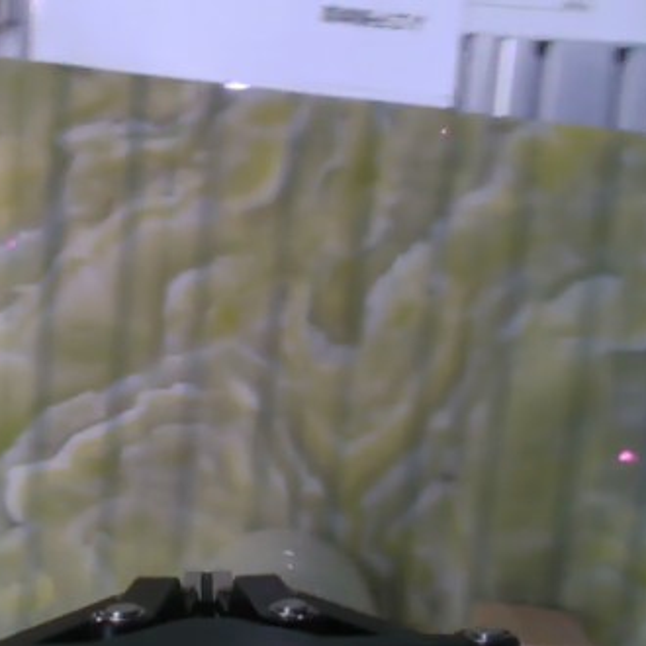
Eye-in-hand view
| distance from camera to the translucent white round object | 0.443 m |
